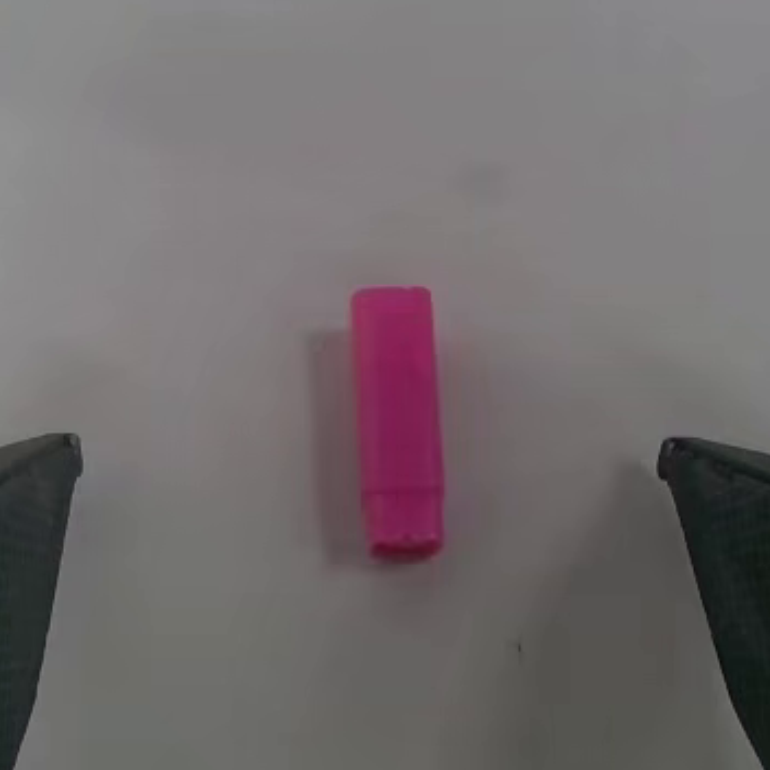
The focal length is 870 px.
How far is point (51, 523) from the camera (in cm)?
9.0
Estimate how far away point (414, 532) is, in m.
0.099
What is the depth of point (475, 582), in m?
0.104
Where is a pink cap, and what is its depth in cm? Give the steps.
Position in the image: (394, 351)
Opposite edges: (391, 286), (406, 559)
Apparent size = √((406 − 391)² + (559 − 286)²) = 273 px
Actual size ≈ 3.3 cm
Depth = focal length × actual size ÷ apparent size = 870 × 3.3 ÷ 273 = 10.5 cm
